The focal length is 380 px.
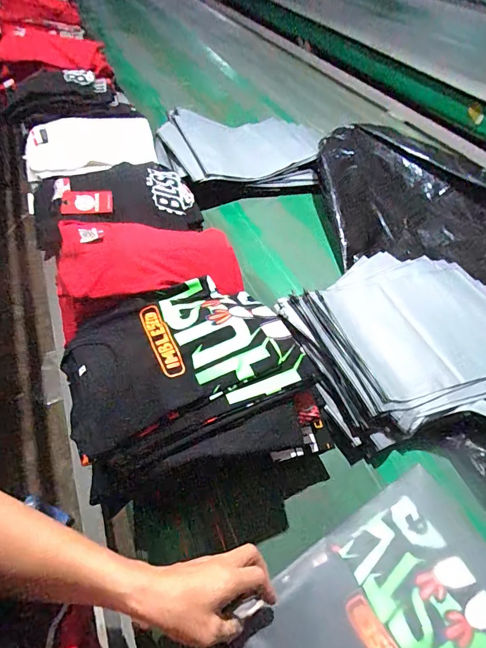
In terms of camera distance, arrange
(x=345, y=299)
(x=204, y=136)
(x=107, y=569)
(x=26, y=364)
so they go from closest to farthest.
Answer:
(x=107, y=569) → (x=345, y=299) → (x=204, y=136) → (x=26, y=364)

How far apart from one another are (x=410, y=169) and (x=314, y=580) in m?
1.025

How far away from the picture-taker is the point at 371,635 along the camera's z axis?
0.426 m

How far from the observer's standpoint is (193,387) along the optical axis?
480 mm

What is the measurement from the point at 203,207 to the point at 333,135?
0.433 meters

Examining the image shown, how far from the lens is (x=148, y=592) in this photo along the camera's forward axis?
359mm

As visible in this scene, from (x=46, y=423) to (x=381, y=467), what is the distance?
4.912 ft

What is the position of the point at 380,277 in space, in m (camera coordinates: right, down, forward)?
(0.294, -0.100, 0.815)

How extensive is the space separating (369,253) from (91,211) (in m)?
0.605

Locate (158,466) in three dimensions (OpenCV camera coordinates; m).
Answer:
(-0.100, 0.168, 0.452)

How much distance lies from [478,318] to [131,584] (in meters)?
0.737

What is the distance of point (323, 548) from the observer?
484 mm

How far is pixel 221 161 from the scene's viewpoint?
129.4cm

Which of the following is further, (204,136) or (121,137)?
(204,136)

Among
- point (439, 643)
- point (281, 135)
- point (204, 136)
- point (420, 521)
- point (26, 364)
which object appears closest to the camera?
point (439, 643)

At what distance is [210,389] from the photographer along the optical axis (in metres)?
0.480

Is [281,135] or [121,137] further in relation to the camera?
[281,135]

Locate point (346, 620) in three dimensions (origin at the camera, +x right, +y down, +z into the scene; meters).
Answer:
(0.117, 0.335, 0.432)

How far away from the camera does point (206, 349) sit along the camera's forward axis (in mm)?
508

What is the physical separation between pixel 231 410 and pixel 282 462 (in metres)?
0.106

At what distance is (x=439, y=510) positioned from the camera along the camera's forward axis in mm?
521

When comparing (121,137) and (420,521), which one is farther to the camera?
(121,137)

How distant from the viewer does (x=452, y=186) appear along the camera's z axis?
1.023m
